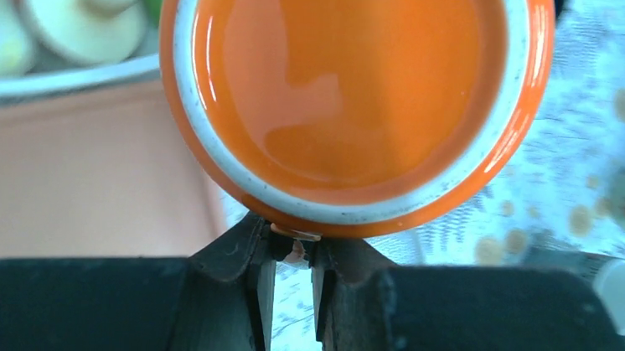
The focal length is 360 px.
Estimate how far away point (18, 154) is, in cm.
26.1
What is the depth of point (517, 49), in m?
0.09
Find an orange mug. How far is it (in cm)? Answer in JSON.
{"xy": [357, 58], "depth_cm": 9.3}
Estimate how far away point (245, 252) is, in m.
0.08
